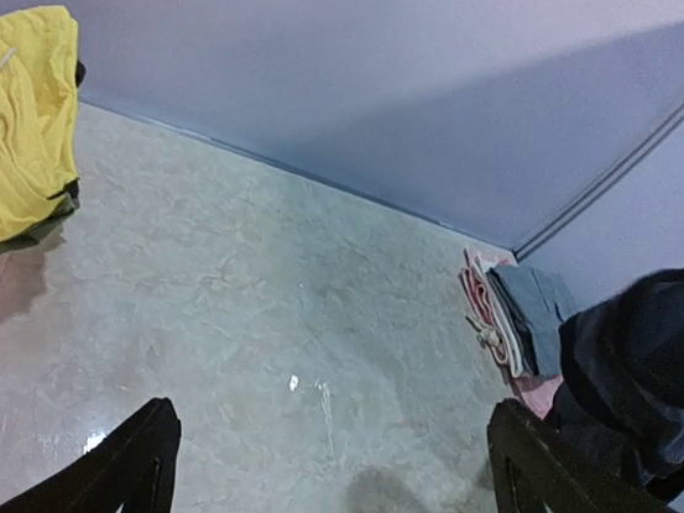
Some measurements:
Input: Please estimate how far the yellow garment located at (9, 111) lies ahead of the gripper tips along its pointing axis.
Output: Looks like 7.3 in.
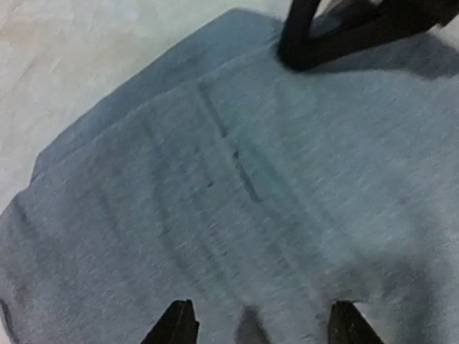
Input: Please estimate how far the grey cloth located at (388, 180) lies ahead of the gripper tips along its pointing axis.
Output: Looks like 2.8 in.
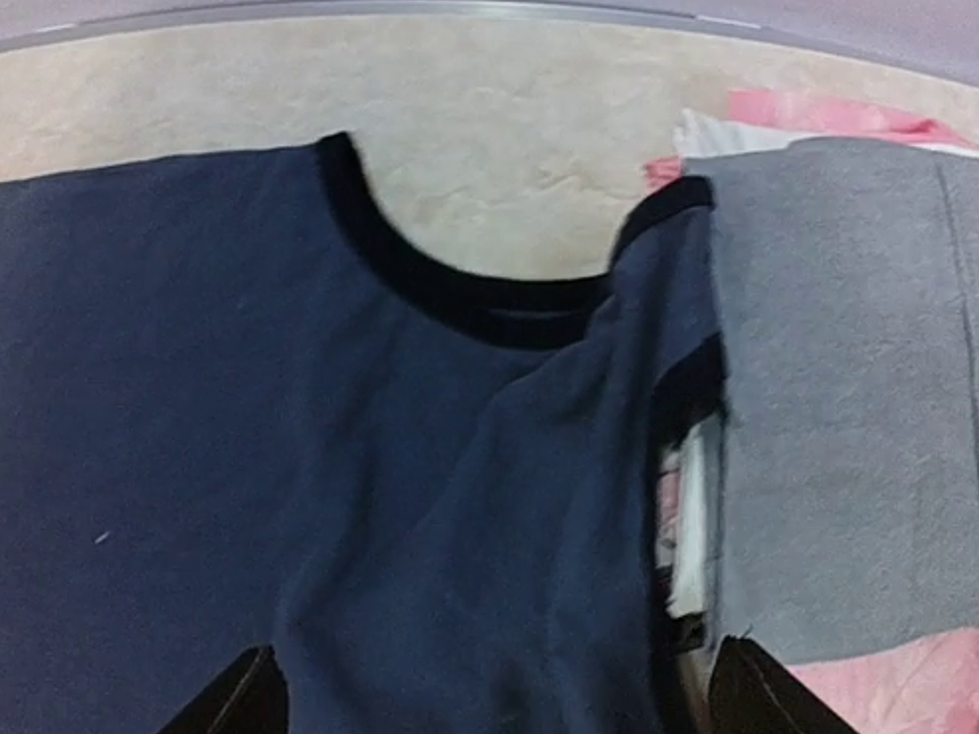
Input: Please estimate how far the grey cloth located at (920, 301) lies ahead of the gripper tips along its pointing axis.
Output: Looks like 6.1 in.
